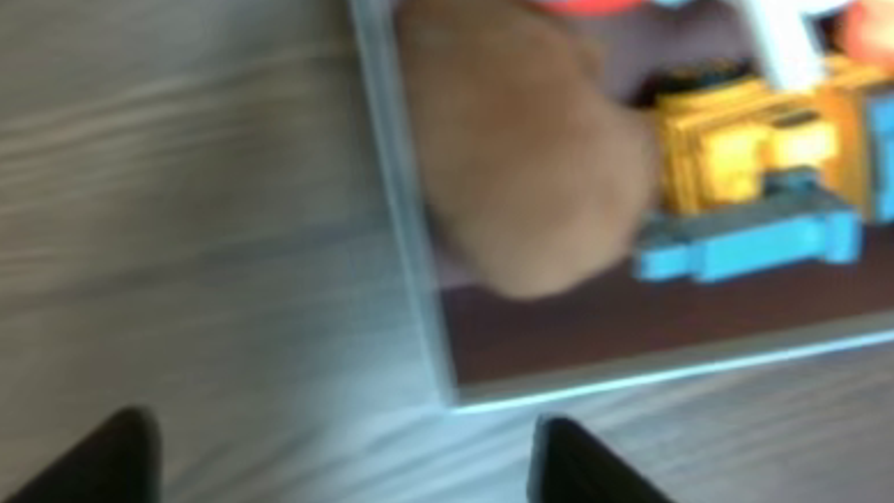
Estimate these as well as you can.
> What side-to-side motion aligns the claw with the brown plush at (538, 155)?
right 5.3 centimeters
> How far back from the lens is the brown plush at (538, 155)?
21.1 centimeters
